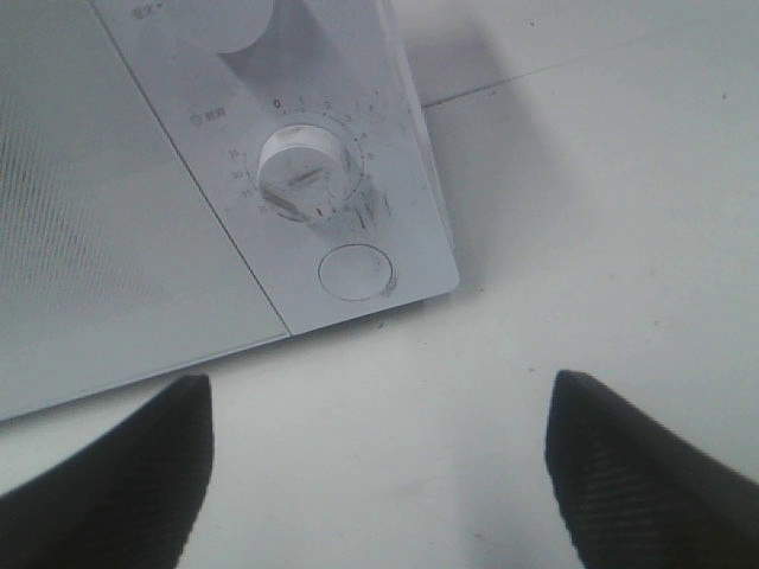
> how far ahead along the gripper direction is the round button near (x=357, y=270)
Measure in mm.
162 millimetres.
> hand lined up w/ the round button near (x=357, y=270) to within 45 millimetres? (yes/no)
Yes.
